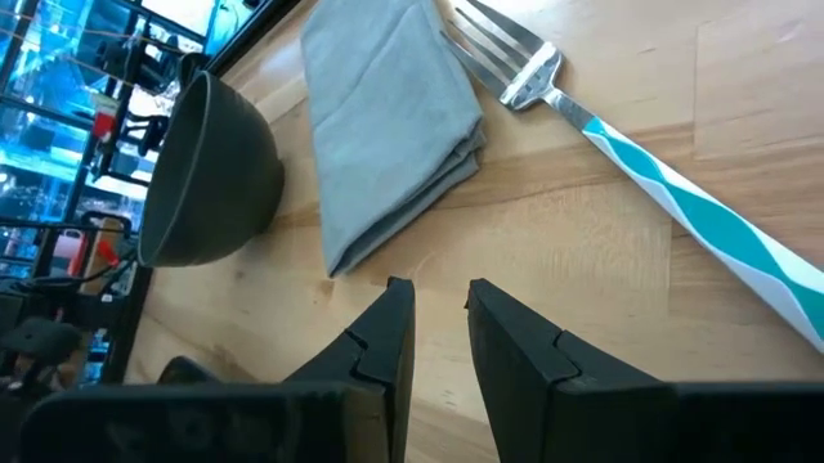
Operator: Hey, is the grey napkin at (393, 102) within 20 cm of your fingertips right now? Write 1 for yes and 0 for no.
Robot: 1
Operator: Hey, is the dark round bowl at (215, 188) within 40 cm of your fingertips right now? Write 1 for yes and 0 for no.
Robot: 1
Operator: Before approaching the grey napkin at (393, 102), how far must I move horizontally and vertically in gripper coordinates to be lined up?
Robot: left 2.0 cm, up 4.0 cm
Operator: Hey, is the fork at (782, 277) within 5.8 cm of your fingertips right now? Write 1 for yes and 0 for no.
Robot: 0
